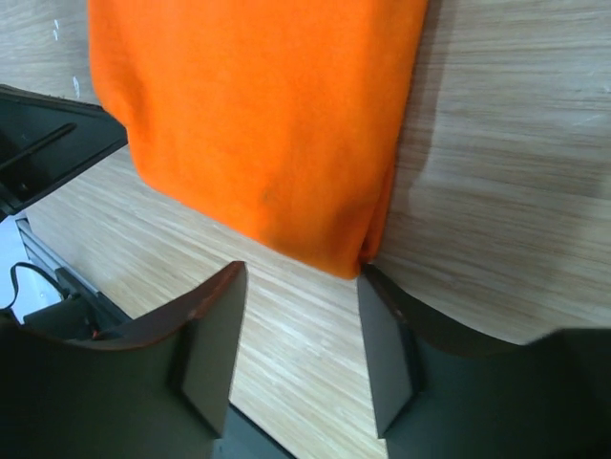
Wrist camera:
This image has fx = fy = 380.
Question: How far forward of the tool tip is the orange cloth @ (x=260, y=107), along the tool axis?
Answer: ~4.9 cm.

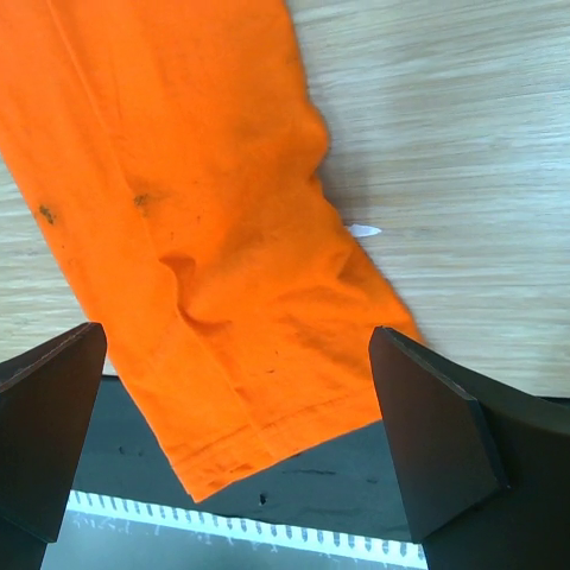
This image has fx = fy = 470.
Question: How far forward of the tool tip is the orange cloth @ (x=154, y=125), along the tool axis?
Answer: ~14.5 cm.

